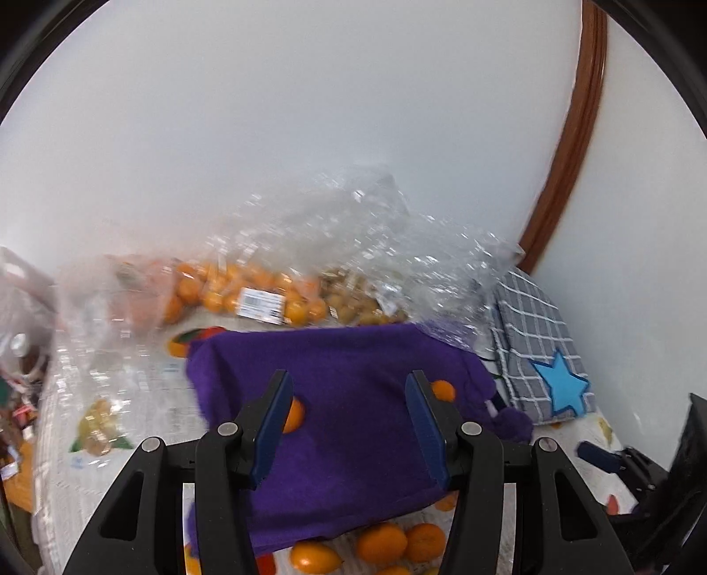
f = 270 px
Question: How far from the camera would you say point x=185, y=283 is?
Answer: approximately 32.3 cm

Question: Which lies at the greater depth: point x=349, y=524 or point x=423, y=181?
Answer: point x=423, y=181

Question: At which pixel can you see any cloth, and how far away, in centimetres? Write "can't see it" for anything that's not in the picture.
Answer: x=353, y=433, 26.0 cm

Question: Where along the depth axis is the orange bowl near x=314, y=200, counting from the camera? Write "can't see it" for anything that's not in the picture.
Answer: can't see it

